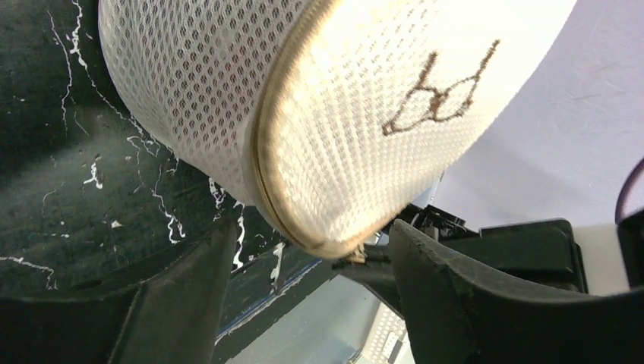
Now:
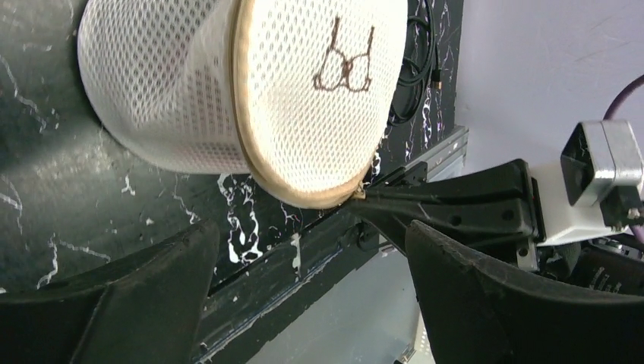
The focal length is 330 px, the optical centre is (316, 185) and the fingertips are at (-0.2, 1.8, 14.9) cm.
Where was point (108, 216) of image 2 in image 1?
[59, 216]
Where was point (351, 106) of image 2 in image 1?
[431, 137]
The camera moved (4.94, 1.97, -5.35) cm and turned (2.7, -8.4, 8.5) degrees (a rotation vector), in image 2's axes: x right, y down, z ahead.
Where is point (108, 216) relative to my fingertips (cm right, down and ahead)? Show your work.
Match in image 1: (59, 216)
Lens distortion: small
Without the rotation = (59, 216) rotated by (-2.7, 8.4, -8.5) degrees = (135, 259)
Parallax in y = 259 - 216 = 43 px
Pixels from centre = 259 - 185 = 74 px
Depth = (focal length × move down - pixels from centre × move ahead) / parallax = (330 × 1.97 - 74 × (-5.35)) / 43 = (650.1 - (-395.9)) / 43 = 1046 / 43 = 24.3 cm
Right of the camera ≈ -15.5 cm
Down from the camera ≈ 2.4 cm
Offset = (right, down, depth) - fingertips = (-15.5, 2.4, 24.3) - (-0.2, 1.8, 14.9) = (-15.3, 0.6, 9.4) cm
Between the fingers? no
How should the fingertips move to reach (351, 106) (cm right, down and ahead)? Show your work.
Match in image 1: (431, 137)
Lens distortion: small
Without the rotation = (431, 137) rotated by (-2.7, 8.4, -8.5) degrees = (479, 129)
Parallax in x = 479 - 351 = 128 px
Pixels from centre = 479 - 316 = 163 px
Depth = (focal length × move right - pixels from centre × move ahead) / parallax = (330 × 4.94 - 163 × (-5.35)) / 128 = (1630.2 - (-872.05)) / 128 = 2502.25 / 128 = 19.5 cm
Right of the camera = (x - centre x) × depth / focal length = (351 - 316) × 19.5 / 330 = 2.1 cm
Down from the camera = (y - centre y) × depth / focal length = (106 - 185) × 19.5 / 330 = -4.7 cm
Offset = (right, down, depth) - fingertips = (2.1, -4.7, 19.5) - (-0.2, 1.8, 14.9) = (2.3, -6.5, 4.6) cm
Between the fingers? no
